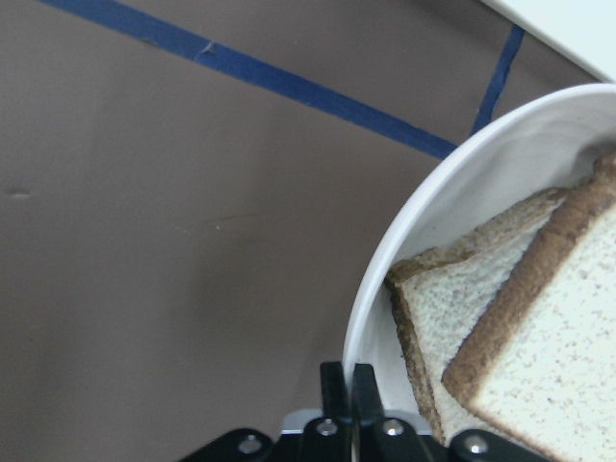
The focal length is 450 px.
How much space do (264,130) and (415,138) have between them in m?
0.077

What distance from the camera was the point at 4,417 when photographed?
7.40 inches

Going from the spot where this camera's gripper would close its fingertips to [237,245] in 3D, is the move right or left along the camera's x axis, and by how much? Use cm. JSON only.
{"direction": "left", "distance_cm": 4.6}

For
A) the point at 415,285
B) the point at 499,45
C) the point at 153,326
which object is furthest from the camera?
the point at 499,45

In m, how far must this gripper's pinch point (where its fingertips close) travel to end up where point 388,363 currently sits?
0.036

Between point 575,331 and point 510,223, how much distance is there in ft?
0.167

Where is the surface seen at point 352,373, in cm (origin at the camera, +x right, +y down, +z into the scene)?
(1.4, 4.7, 14.8)

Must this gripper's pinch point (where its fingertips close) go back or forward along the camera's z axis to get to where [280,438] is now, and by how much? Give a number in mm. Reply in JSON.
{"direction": "back", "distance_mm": 42}

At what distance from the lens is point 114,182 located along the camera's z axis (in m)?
0.178

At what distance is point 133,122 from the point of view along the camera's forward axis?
0.174 m

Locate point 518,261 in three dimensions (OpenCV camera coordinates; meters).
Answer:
(0.084, 0.012, 0.180)

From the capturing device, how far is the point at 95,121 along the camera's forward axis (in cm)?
17.0

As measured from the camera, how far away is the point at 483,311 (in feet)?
0.593

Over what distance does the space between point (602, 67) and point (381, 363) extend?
0.204 metres

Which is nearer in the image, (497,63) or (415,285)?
(415,285)

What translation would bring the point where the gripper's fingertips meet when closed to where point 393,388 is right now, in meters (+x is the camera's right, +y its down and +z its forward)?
(0.023, 0.010, 0.034)

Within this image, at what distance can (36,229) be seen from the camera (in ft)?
0.567

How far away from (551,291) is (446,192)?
56 mm

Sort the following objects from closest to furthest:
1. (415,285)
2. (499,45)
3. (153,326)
(415,285) → (153,326) → (499,45)

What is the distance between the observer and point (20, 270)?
0.175m

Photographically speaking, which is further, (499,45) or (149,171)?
(499,45)

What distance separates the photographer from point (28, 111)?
0.161 meters

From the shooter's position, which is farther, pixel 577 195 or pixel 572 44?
pixel 572 44

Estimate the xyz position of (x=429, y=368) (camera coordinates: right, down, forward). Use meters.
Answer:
(0.048, 0.054, 0.179)

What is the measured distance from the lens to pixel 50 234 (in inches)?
6.89

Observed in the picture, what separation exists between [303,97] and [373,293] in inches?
3.58

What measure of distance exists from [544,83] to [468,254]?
123 mm
